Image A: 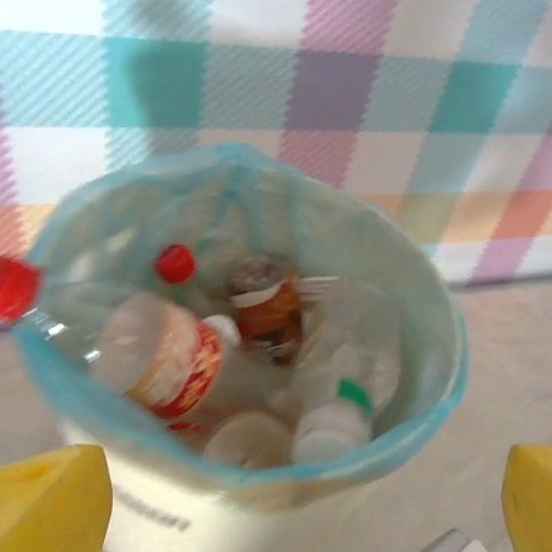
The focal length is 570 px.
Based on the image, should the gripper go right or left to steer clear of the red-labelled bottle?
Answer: right
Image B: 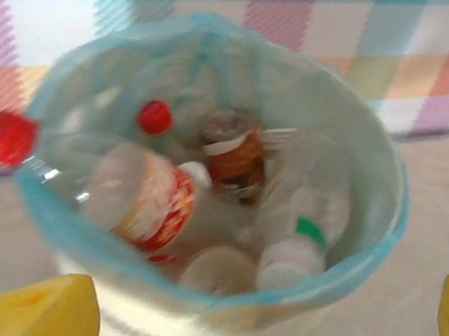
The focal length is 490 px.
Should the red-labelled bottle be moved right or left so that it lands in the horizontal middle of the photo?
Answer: right
